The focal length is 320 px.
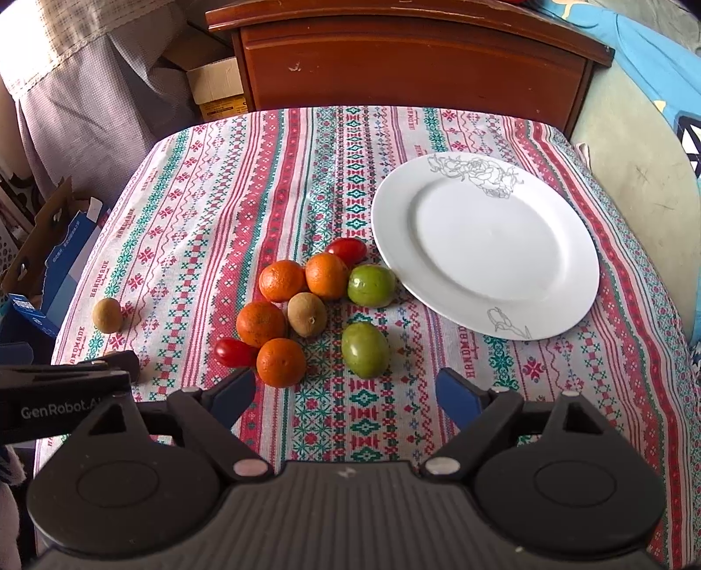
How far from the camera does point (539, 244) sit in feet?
0.81

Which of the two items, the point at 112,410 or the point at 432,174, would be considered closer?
the point at 112,410

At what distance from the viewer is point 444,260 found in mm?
238

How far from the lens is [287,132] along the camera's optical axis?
0.35 metres

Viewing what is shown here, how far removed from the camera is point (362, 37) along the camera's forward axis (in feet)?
0.92

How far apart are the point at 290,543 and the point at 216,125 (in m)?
0.43

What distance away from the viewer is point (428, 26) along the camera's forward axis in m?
0.26

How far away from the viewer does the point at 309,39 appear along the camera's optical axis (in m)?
0.29

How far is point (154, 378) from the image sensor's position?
0.20 m

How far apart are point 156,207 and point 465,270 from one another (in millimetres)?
307

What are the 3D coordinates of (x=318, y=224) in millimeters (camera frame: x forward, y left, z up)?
(268, 23, 58)

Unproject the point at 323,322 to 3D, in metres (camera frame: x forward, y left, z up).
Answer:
(0.208, 0.014, -0.017)

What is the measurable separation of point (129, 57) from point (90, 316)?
0.41m

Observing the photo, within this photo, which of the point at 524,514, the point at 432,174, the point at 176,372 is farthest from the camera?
the point at 432,174

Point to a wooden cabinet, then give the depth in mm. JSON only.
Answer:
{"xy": [412, 62], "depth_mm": 304}

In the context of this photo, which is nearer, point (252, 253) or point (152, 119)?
point (252, 253)

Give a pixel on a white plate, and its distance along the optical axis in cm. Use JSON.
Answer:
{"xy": [486, 246], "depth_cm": 24.5}

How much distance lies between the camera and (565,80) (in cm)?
27.9

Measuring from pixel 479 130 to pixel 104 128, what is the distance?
1.903ft
